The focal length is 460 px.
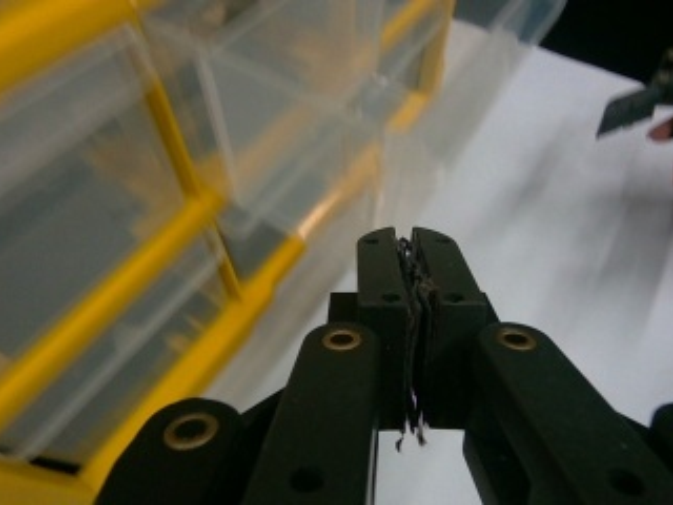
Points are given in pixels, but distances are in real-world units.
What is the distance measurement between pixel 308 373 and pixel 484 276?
0.278 metres

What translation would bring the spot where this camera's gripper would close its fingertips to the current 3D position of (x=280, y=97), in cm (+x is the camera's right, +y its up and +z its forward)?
(-3.1, 5.1, 1.5)

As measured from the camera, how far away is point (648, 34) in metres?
1.082

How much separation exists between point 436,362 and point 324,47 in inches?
6.58

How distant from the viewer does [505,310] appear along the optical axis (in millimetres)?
306

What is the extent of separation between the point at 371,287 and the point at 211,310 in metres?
0.203

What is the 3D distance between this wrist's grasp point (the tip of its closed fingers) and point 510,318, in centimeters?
21.8

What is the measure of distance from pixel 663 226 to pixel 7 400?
1.370 feet

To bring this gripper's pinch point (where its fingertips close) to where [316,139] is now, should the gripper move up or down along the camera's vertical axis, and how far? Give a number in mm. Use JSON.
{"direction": "up", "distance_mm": 41}

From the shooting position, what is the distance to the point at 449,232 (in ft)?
1.116

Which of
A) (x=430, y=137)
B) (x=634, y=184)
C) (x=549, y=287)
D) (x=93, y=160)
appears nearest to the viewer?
(x=430, y=137)

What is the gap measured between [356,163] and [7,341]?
5.11 inches

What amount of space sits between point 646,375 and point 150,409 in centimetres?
30.0

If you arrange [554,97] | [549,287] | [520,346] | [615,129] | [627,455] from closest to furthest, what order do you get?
[627,455], [520,346], [615,129], [549,287], [554,97]

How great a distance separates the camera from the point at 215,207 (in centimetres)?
20.8

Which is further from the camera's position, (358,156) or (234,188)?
(234,188)

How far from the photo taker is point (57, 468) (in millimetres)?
214

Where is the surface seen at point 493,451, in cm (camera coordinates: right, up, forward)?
(2.5, -3.2, 7.1)

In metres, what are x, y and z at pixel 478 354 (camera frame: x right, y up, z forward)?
(0.023, -0.016, 0.071)

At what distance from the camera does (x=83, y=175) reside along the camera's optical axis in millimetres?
151

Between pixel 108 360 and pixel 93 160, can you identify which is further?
pixel 108 360

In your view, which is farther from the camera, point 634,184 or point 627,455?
point 634,184

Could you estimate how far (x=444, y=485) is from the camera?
24.9 cm

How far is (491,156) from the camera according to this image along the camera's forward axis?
0.383m

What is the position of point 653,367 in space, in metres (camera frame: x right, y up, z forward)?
(0.206, -0.075, 0.284)

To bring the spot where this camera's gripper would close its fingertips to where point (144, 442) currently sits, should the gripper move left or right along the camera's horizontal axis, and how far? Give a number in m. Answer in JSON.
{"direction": "left", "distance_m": 0.039}

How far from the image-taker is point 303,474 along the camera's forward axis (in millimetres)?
50
